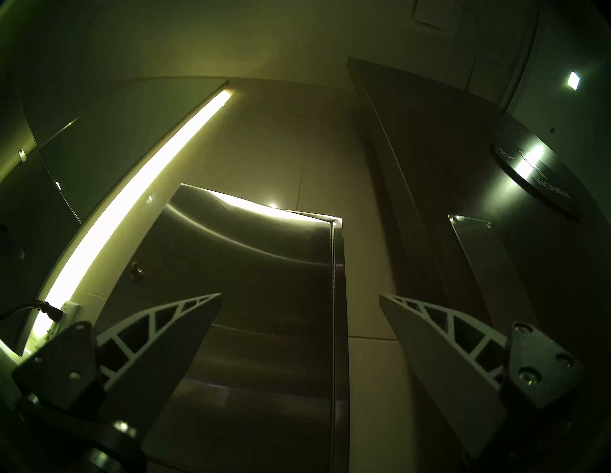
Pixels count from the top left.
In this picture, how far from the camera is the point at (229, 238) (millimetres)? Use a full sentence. Looking through the camera, the point at (229, 238) is about 490 mm away.
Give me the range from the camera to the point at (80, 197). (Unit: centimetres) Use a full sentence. Looking through the camera, the point at (80, 197) is about 50.2 cm away.
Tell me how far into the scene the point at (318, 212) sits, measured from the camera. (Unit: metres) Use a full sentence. Measured from the camera, the point at (318, 212) is 0.623 m away.
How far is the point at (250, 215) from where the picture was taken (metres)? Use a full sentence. Looking through the camera, the point at (250, 215) is about 0.556 m away.
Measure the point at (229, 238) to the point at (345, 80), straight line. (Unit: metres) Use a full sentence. The distance of the point at (229, 238) from the point at (345, 80) is about 1.409 m.
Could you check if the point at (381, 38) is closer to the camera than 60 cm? no
